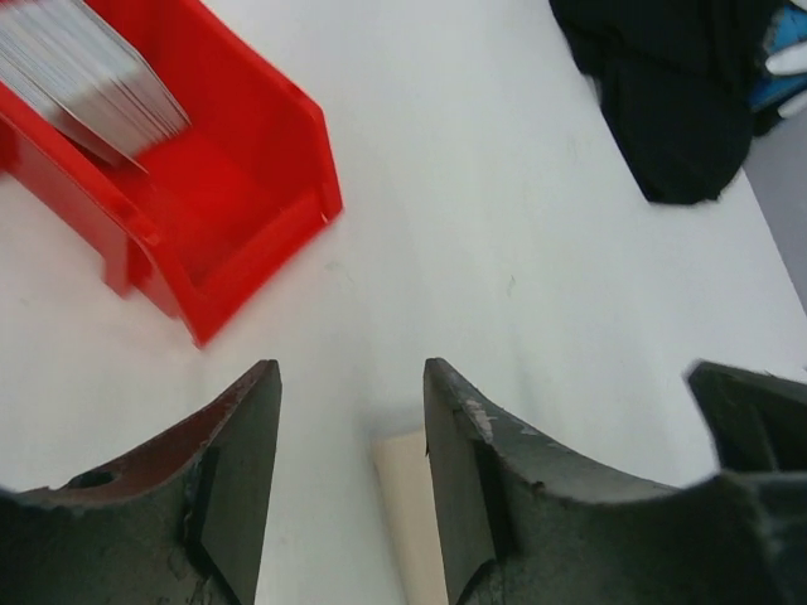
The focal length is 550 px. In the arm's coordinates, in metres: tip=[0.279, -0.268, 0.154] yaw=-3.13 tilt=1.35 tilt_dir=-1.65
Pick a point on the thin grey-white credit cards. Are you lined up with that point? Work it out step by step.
Thin grey-white credit cards: at (73, 69)
Going straight down, the gripper lands at: (236, 460)
Error right in the picture ≈ -0.101 m
Error up in the picture ≈ 0.145 m
Picture right, in the arm's axes = (cos(yaw), sin(yaw)) = (cos(-3.13), sin(-3.13)) = (-1.000, -0.012)
Picture up, in the arm's axes = (-sin(yaw), cos(yaw)) = (0.012, -1.000)
Move = error right × picture right + error up × picture up = -0.101 × (-1.000, -0.012) + 0.145 × (0.012, -1.000) = (0.103, -0.144) m
Target = tip + move = (0.279, -0.268) + (0.103, -0.144) = (0.382, -0.412) m
Length of the move = √(0.103² + (-0.144)²) = 0.177 m
Lined up (within 0.02 m)? 0.177 ≥ 0.02, so no
